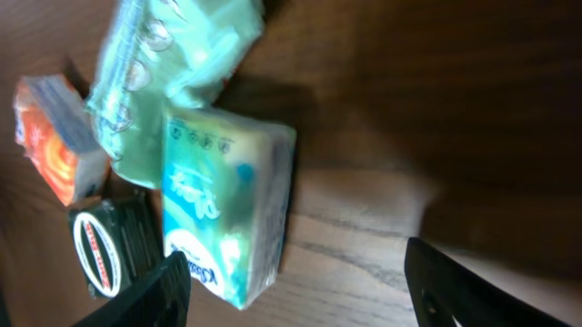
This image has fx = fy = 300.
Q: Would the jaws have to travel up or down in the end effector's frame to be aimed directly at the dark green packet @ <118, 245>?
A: down
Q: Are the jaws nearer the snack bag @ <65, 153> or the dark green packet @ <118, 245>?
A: dark green packet
